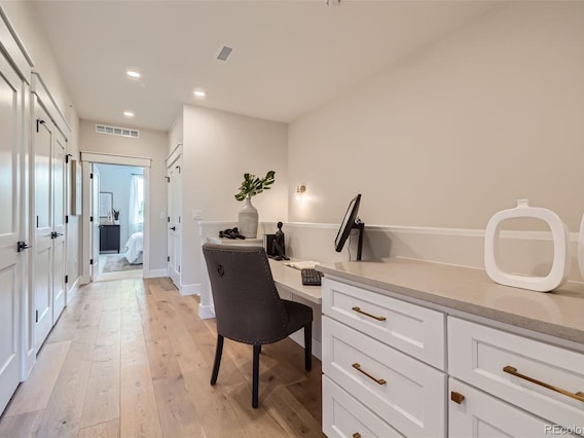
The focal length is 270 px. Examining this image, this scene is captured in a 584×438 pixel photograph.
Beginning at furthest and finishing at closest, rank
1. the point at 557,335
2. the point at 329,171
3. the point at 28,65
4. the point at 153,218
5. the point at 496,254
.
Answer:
1. the point at 153,218
2. the point at 329,171
3. the point at 28,65
4. the point at 496,254
5. the point at 557,335

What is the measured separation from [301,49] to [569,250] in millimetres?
2539

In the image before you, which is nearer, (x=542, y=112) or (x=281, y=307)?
(x=281, y=307)

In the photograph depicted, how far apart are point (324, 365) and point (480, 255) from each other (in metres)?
0.91

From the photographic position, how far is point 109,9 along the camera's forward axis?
2.01 meters

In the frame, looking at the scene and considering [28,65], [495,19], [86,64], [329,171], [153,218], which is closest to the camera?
[28,65]

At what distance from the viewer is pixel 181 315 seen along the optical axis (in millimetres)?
3002

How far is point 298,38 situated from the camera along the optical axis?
2414 millimetres

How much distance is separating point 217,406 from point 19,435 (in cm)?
98

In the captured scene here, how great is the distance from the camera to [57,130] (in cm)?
266

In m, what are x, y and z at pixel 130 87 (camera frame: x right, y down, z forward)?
(-2.01, -1.62, 3.23)

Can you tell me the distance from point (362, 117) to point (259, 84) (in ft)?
4.29

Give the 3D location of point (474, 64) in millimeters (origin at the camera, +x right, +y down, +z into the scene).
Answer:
(1490, -1268, 2258)

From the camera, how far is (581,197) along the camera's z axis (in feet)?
5.83

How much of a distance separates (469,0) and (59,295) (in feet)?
15.3

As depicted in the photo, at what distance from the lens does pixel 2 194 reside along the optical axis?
1.43 metres

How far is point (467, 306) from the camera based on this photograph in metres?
0.76

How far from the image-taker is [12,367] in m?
1.59

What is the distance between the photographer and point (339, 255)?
1891 mm

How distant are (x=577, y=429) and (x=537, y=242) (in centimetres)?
79

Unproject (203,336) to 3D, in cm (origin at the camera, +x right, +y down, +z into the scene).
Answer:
(-84, 111, 248)

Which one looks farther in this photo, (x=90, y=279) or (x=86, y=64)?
(x=90, y=279)
